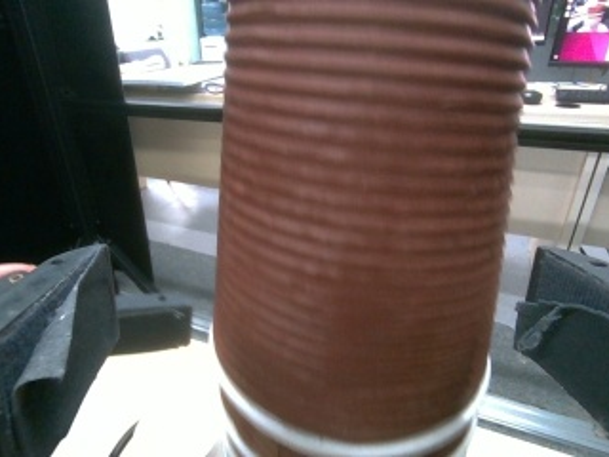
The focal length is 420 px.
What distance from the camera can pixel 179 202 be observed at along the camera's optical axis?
2.355 m

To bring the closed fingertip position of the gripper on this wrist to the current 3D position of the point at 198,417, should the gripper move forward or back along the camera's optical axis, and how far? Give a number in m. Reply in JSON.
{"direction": "forward", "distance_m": 0.320}

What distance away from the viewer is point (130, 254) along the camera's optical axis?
1.498m

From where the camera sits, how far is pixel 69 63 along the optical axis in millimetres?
1225

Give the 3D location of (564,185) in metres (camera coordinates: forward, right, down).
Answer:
(1.333, 0.803, -0.133)

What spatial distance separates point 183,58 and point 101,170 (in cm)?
126.1

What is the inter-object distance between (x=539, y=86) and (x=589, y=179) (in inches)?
18.43

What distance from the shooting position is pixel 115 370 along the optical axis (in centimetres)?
48.7

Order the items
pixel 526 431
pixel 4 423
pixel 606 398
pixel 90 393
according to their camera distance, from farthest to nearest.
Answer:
pixel 526 431 > pixel 90 393 > pixel 606 398 > pixel 4 423

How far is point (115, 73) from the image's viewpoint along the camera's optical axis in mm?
1222

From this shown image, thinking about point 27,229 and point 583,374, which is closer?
point 583,374

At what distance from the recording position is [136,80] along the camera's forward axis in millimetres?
1549

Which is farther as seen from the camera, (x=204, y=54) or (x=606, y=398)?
(x=204, y=54)

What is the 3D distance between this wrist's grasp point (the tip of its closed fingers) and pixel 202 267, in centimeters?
181.0

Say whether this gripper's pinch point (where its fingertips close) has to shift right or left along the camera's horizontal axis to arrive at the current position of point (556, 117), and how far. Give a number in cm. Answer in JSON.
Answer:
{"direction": "right", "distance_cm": 67.3}

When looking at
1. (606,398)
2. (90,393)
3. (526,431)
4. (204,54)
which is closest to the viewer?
(606,398)

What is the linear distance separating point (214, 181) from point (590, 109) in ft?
4.291

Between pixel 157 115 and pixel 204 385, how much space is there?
2.954ft

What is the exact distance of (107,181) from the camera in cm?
137.8

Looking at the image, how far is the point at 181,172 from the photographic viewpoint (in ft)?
5.858

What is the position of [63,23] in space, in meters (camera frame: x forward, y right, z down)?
(1.174, -0.714, -0.608)

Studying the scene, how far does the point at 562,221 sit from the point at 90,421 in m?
1.443

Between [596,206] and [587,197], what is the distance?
0.044 m

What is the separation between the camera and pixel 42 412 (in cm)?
5.8

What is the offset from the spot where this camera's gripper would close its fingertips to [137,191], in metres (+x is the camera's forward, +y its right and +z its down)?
(1.279, -0.577, -0.135)

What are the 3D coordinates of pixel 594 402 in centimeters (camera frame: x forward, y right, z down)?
(7.8, 5.2, 3.2)

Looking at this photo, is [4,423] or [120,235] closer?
[4,423]
